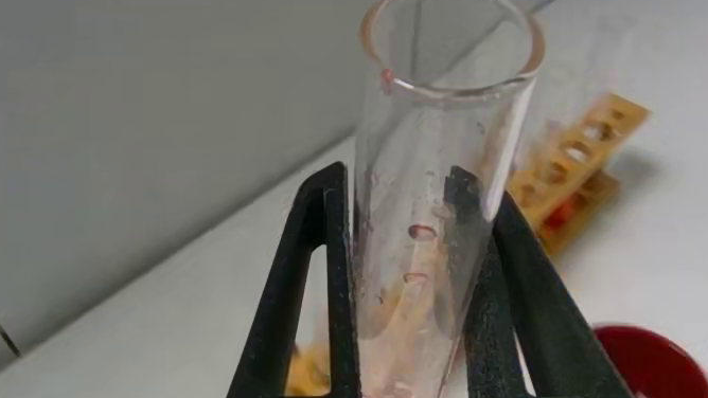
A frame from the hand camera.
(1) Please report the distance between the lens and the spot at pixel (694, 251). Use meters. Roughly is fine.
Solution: It's about 0.52 m away.
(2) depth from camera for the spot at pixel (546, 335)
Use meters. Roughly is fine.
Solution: The depth is 0.09 m.
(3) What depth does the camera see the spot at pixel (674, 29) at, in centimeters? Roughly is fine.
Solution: Approximately 73 cm.
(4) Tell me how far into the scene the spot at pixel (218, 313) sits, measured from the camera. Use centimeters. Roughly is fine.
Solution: Around 50 cm.
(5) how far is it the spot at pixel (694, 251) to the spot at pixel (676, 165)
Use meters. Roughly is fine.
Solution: Straight line: 0.10 m.
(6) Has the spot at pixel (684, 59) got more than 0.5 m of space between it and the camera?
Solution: yes
